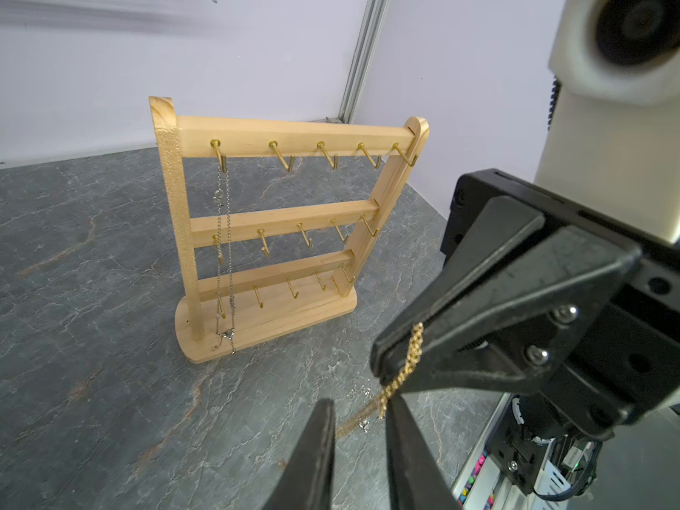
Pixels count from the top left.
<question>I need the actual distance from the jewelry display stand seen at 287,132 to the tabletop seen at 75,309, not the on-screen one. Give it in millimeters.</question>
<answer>346 millimeters</answer>
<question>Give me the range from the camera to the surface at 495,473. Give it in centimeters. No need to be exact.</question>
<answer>38 centimeters</answer>
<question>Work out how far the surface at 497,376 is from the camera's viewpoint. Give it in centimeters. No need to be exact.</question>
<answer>9 centimeters</answer>
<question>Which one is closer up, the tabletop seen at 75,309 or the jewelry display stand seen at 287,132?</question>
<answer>the jewelry display stand</answer>
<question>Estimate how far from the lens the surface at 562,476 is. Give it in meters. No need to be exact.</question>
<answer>0.40 meters</answer>
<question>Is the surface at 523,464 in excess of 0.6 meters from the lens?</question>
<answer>no</answer>
